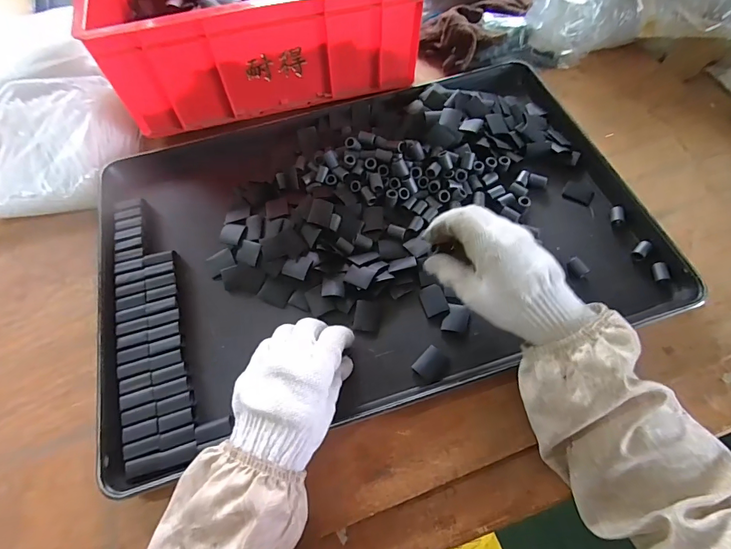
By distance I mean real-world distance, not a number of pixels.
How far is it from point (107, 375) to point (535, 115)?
59.4 cm

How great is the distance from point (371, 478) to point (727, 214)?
1.612 feet

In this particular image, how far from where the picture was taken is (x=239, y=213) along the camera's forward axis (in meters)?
0.47

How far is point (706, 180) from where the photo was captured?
485 mm

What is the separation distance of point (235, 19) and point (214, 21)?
2.3 centimetres

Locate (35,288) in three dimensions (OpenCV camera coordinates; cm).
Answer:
(-37.7, 1.6, 45.5)

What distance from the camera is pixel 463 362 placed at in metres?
0.40

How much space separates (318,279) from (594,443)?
28.8 cm

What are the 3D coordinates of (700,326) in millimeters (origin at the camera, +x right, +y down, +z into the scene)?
(336, 52, 400)

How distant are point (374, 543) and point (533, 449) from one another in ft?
0.53

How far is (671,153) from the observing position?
0.51 meters

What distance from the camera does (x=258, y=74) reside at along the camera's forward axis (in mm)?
515

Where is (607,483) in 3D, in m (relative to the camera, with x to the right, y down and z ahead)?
(0.189, 0.162, 0.310)

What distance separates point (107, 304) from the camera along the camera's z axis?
1.375 feet

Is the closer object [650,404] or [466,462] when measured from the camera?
[650,404]

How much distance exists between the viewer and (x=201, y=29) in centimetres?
44.8

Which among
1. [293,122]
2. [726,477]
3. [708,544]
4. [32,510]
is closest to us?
[708,544]

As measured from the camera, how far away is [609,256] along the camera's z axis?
446 mm

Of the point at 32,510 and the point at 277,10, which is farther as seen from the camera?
the point at 277,10

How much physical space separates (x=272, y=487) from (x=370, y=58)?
51.3 centimetres

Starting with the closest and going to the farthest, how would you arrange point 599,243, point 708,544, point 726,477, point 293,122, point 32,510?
point 708,544 → point 726,477 → point 32,510 → point 599,243 → point 293,122

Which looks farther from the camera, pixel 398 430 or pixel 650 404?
pixel 398 430

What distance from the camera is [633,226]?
44.9cm
